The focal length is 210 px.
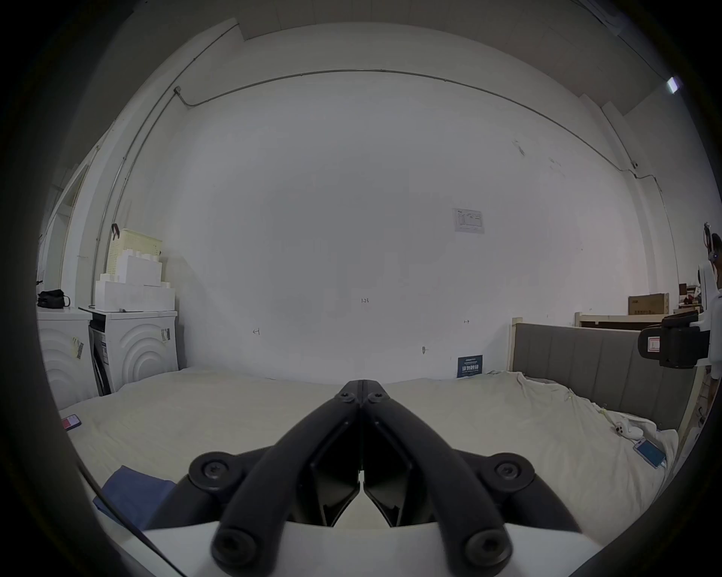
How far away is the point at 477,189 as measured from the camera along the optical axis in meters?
1.25

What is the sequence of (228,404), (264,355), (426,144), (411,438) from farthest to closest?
1. (426,144)
2. (264,355)
3. (228,404)
4. (411,438)

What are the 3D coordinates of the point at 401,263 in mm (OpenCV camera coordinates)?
(230, -150, 1203)

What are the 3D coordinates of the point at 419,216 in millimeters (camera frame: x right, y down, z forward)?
(353, -443, 1226)

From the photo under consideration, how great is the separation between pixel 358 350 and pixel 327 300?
330 mm

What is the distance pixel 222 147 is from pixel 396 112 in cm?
145.9

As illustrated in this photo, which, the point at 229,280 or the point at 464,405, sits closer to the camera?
the point at 464,405

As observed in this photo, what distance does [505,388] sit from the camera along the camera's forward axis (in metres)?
0.81

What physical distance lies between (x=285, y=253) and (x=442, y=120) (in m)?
1.62

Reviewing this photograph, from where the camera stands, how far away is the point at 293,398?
0.85 meters

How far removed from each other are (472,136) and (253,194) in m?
1.75

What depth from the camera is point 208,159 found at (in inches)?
49.90

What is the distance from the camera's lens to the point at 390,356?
1157 millimetres

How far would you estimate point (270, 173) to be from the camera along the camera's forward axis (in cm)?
124.8

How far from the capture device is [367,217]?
4.013 ft

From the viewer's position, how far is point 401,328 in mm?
1172

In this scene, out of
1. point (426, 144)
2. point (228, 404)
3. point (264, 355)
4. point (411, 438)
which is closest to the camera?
point (411, 438)

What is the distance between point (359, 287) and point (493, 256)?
2.961 ft

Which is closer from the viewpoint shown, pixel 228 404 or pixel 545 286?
pixel 228 404

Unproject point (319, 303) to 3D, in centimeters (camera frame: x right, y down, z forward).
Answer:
(-23.9, 7.9, 118.1)

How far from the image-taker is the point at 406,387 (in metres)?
1.01

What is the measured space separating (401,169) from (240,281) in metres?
1.26

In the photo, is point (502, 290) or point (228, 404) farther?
point (502, 290)
